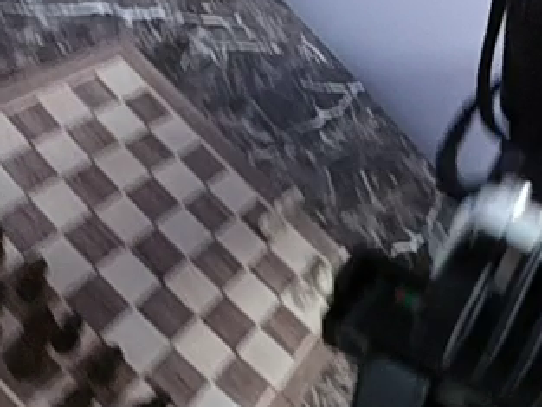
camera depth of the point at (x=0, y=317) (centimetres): 28.4
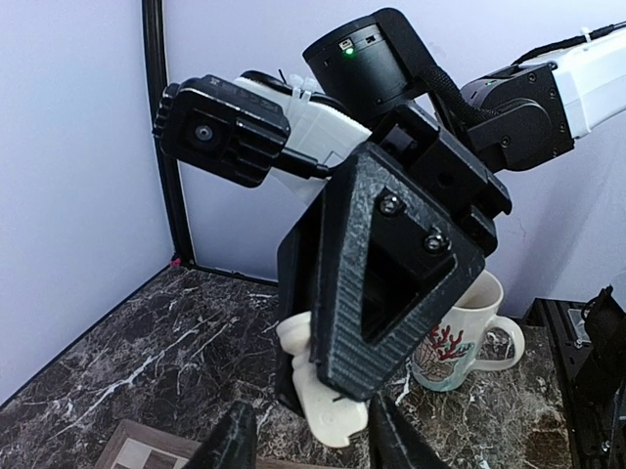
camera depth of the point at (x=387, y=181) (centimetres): 10.8
